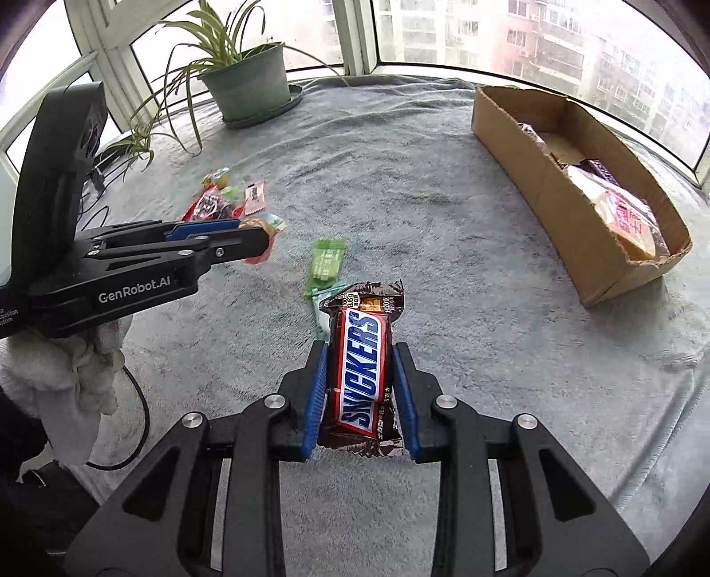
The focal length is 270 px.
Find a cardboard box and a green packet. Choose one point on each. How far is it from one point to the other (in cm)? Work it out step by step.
Cardboard box: at (559, 195), depth ~ 15.6 cm
Green packet: at (327, 258), depth ~ 20.0 cm
Difference across the image ~ 18.0 cm
Depth difference = 20.0 - 15.6 = 4.4 cm
Straight-line distance = sqrt(difference across the image**2 + depth difference**2) = sqrt(18.0**2 + 4.4**2) = 18.5 cm
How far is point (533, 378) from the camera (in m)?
0.139
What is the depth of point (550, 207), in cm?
17.4
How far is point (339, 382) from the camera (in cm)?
9.9
